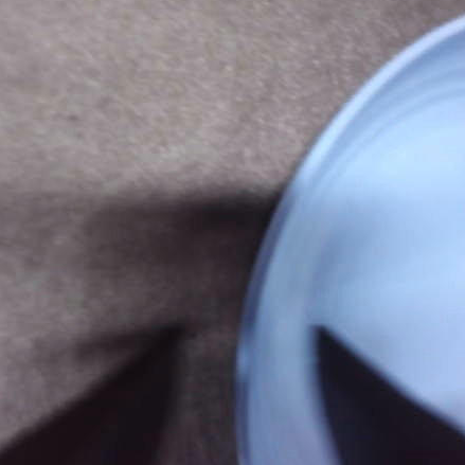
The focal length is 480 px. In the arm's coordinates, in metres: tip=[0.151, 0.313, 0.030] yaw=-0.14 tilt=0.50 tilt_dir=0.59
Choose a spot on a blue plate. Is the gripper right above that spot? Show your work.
Blue plate: pixel (448, 220)
Going straight down, the gripper lands at: (230, 330)
Offset right in the image: about 0.075 m
Offset up in the image: about 0.032 m
Image right, in the arm's axes = (cos(yaw), sin(yaw)) = (cos(-0.14), sin(-0.14)) = (0.990, -0.140)
Image up, in the arm's axes = (-sin(yaw), cos(yaw)) = (0.140, 0.990)
Move = offset right * image right + offset up * image up = 0.075 * (0.990, -0.140) + 0.032 * (0.140, 0.990) = (0.079, 0.021) m
Target = tip + move = (0.151, 0.313) + (0.079, 0.021) = (0.230, 0.334) m
Length of the move = sqrt(0.079^2 + 0.021^2) = 0.082 m
Lined up (within 0.02 m)? 0.082 >= 0.02, so no
